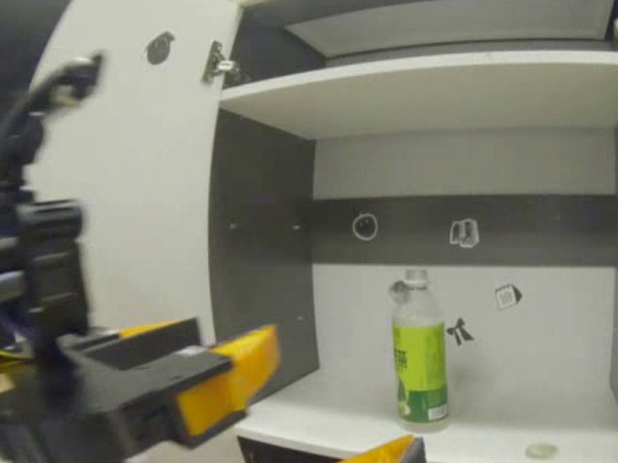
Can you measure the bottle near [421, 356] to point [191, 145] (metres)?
A straight line from the bottle near [421, 356] to point [191, 145] would be 0.383 m long.
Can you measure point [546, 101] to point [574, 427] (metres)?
A straight line from point [546, 101] to point [574, 427] would be 0.457 m long.
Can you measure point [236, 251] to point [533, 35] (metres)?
A straight line from point [236, 251] to point [533, 35] would be 0.553 m long.
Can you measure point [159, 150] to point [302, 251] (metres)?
A straight line from point [159, 150] to point [302, 251] would be 0.344 m long.
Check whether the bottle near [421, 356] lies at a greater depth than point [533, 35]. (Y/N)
N
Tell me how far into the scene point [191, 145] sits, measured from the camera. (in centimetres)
Seen from the camera, point [191, 145] lies at a depth of 50.1 cm.
